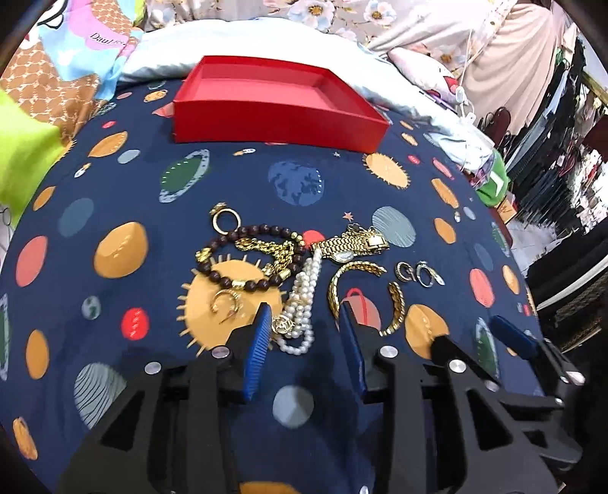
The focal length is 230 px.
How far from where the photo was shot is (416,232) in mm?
219

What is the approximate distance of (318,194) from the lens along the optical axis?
203 mm

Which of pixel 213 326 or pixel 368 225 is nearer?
pixel 213 326

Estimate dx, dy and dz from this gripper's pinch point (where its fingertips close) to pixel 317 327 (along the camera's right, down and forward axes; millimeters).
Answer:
(8, 16, 10)

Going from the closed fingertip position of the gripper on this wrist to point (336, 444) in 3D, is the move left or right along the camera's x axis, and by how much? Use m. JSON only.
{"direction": "right", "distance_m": 0.019}

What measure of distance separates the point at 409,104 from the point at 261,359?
0.615m

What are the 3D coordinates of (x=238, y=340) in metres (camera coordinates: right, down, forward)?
(-0.027, 0.038, 0.087)

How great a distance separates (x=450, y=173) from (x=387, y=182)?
7.99 inches

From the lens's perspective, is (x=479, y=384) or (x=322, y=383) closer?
(x=479, y=384)

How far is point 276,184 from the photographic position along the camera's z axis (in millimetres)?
194

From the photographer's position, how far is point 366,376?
69 mm

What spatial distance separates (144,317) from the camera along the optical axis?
0.111 meters

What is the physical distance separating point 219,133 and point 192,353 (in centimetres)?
19.8

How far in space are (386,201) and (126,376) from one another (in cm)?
26.4

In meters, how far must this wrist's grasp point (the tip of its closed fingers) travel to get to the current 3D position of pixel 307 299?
0.008

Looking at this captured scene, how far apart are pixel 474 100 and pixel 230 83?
140.1cm

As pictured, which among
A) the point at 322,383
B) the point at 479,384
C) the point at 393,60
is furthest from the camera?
the point at 393,60

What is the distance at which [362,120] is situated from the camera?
23.0 centimetres

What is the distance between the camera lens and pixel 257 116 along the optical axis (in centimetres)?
19.9

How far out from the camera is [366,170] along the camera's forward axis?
25.2 centimetres

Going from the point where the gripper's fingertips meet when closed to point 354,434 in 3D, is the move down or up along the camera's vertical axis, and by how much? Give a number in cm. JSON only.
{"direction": "down", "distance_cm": 7.9}

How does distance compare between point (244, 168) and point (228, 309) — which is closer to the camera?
point (228, 309)

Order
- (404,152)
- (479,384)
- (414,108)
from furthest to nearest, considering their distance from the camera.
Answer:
1. (414,108)
2. (404,152)
3. (479,384)

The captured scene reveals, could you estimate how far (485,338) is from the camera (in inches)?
6.63

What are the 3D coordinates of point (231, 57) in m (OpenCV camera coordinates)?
(-0.127, -0.331, 0.295)

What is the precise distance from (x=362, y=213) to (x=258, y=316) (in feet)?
0.473

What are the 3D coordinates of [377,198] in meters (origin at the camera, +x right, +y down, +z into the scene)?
(0.076, -0.050, 0.229)
